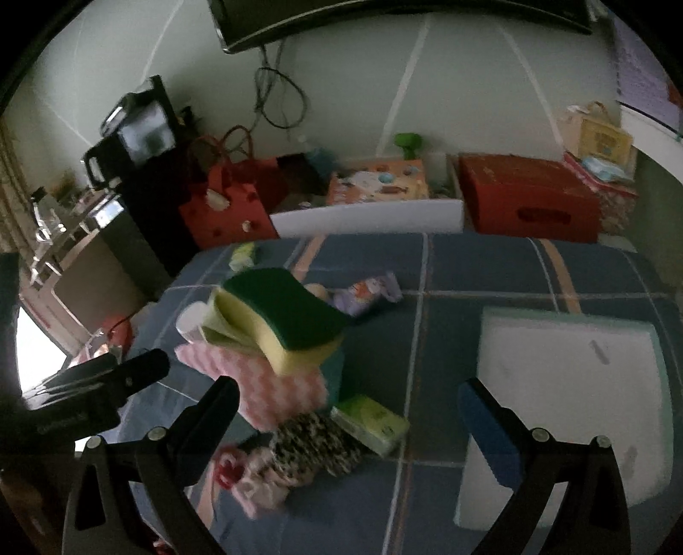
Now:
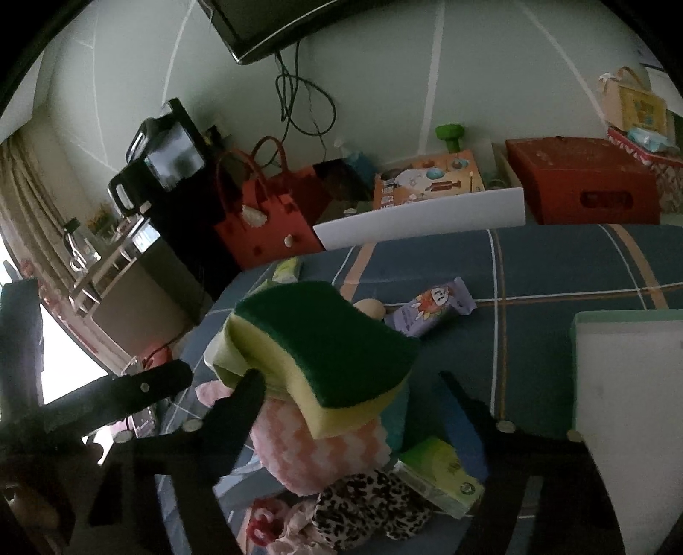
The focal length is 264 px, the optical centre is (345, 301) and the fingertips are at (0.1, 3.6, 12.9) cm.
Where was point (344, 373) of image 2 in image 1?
[297, 330]
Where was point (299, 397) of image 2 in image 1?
[266, 347]
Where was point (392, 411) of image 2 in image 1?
[331, 368]
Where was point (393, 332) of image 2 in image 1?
[334, 309]
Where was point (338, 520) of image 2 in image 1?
[291, 451]
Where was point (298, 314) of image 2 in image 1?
[265, 290]
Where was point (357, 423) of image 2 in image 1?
[305, 369]
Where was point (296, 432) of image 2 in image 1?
[260, 377]
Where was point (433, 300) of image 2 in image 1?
[367, 288]
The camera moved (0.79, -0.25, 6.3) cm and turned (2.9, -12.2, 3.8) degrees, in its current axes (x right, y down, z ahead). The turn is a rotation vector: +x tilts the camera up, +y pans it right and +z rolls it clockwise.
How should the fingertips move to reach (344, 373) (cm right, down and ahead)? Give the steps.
In image 1: (297, 330)
Lens distortion: small
Corrected for the turn = (297, 330) rotated by (-2.9, 12.2, -3.8) degrees = (356, 344)
Disparity in y = 344 - 373 = -29 px
Pixels from centre = 344 - 301 = 43 px
Depth = (focal length * move down - pixels from centre * move ahead) / disparity = (264 * (-0.25) - 43 * 6.3) / (-29) = (-66 - 270.9) / (-29) = -336.9 / (-29) = 11.6 cm
Right of the camera = (x - centre x) * depth / focal length = (344 - 345) * 11.6 / 264 = 0.0 cm
Down from the camera = (y - centre y) * depth / focal length = (373 - 301) * 11.6 / 264 = 3.2 cm
Offset = (right, down, depth) - fingertips = (0.0, 3.2, 11.6) - (0.1, 3.6, 12.9) = (-0.1, -0.4, -1.3) cm
Would the fingertips close on that exact spot? yes
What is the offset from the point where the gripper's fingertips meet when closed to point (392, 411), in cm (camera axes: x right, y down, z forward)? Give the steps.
In image 1: (331, 368)
Lens distortion: too large to triangulate
Estimated depth: about 18.2 cm
Right of the camera: about 3.5 cm
Down from the camera: about 8.2 cm
Offset = (right, down, depth) - fingertips = (3.5, 8.2, 18.2) - (0.1, 3.6, 12.9) = (3.4, 4.6, 5.3) cm
Would the fingertips close on that exact spot? no
